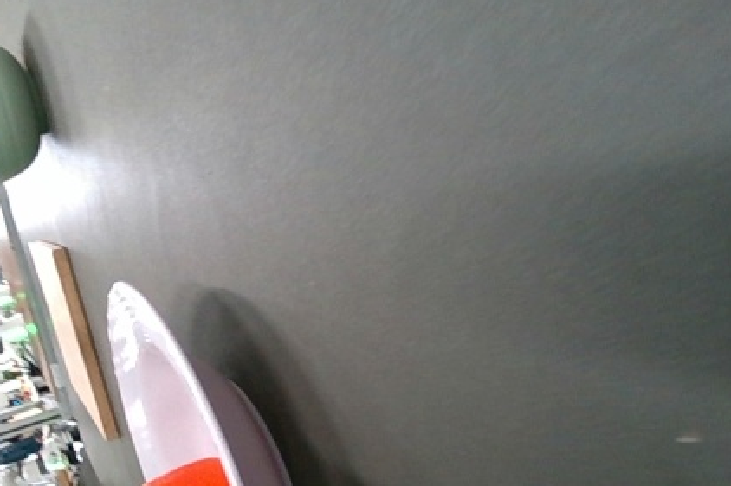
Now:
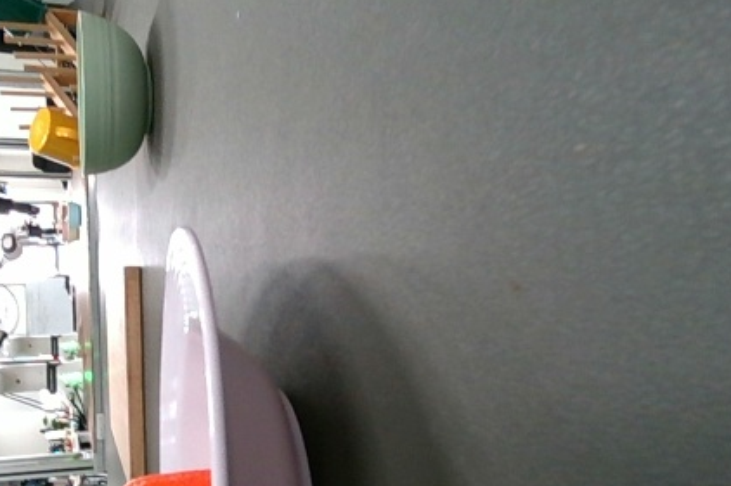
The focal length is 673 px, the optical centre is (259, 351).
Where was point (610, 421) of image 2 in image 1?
[349, 411]
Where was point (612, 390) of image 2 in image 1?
[347, 397]
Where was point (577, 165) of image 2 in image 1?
[313, 287]
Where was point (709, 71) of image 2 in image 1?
[345, 266]
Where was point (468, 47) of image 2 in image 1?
[257, 200]
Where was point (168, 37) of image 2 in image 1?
[42, 51]
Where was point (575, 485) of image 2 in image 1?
[345, 439]
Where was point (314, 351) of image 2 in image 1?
[218, 351]
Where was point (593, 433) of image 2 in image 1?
[345, 416]
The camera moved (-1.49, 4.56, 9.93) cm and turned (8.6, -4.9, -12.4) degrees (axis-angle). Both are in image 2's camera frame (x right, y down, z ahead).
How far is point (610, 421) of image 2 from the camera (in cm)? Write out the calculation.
Same point in image 1: (349, 411)
Lens distortion: small
Without the rotation = (349, 411) rotated by (-8.6, 4.9, 12.4) degrees = (384, 541)
Parallax in x = 384 - 610 = -226 px
Pixels from centre = 384 - 259 = 125 px
Depth = (focal length × move right - pixels from centre × move ahead) / parallax = (673 × (-1.49) - 125 × 9.93) / (-226) = (-1002.77 - 1241.25) / (-226) = -2244.02 / (-226) = 9.9 cm
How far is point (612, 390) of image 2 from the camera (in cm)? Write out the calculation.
Same point in image 1: (347, 397)
Lens distortion: small
Without the rotation = (347, 397) rotated by (-8.6, 4.9, 12.4) degrees = (385, 526)
Parallax in x = 385 - 612 = -227 px
Pixels from centre = 385 - 259 = 126 px
Depth = (focal length × move right - pixels from centre × move ahead) / parallax = (673 × (-1.49) - 126 × 9.93) / (-227) = (-1002.77 - 1251.18) / (-227) = -2253.95 / (-227) = 9.9 cm
